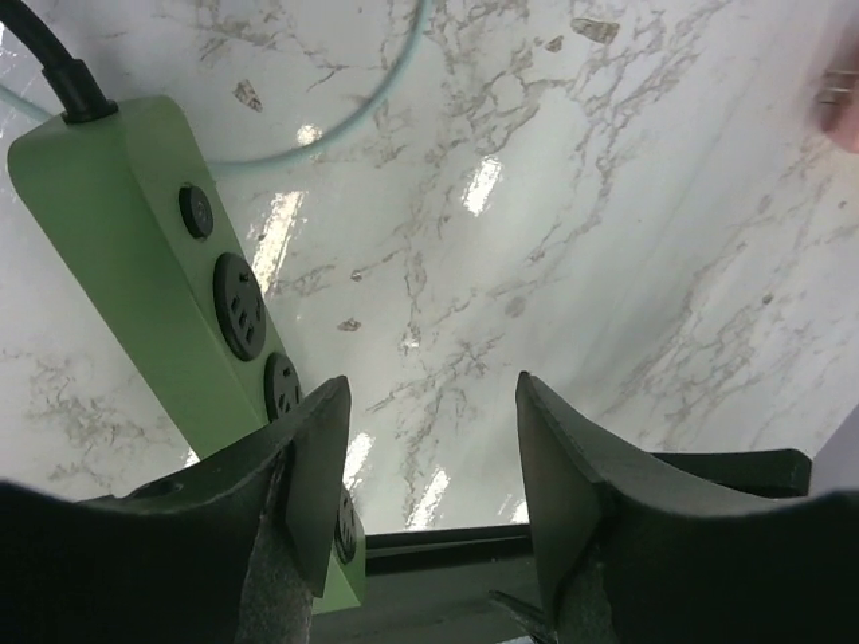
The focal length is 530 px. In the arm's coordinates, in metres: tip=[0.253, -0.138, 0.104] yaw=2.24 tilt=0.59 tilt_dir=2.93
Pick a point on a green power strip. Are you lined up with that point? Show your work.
Green power strip: pixel (99, 184)
Where the gripper would land: (329, 268)
Gap right in the picture ≈ -0.068 m
Gap up in the picture ≈ 0.058 m
Picture right, in the arm's axes = (cos(yaw), sin(yaw)) = (cos(2.24), sin(2.24)) = (-0.620, 0.784)
Picture up, in the arm's axes = (-sin(yaw), cos(yaw)) = (-0.784, -0.620)
Move = gap right * picture right + gap up * picture up = -0.068 * (-0.620, 0.784) + 0.058 * (-0.784, -0.620) = (-0.003, -0.089) m
Goal = tip + move = (0.253, -0.138) + (-0.003, -0.089) = (0.250, -0.227) m
Distance to move = sqrt((-0.003)^2 + (-0.089)^2) = 0.089 m
Lined up (within 0.02 m)? 0.089 >= 0.02, so no
